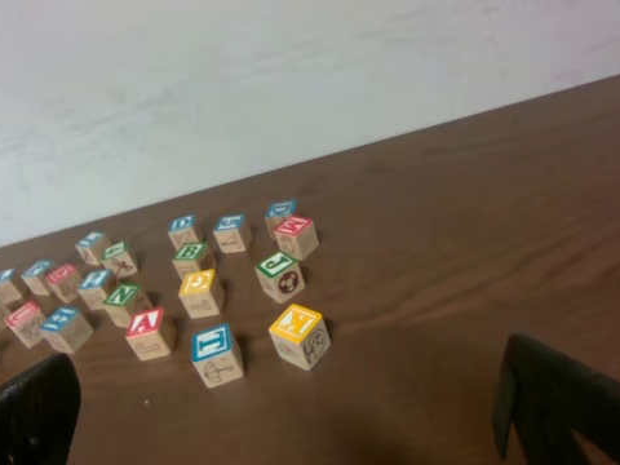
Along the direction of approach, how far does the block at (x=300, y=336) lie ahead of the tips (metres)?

0.163

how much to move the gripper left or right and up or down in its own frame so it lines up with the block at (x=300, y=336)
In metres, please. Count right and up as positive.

(+0.015, -0.117)

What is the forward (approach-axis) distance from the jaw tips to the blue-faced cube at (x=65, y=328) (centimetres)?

23.9

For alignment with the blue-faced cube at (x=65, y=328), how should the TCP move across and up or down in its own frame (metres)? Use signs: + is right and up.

(-0.197, -0.171)

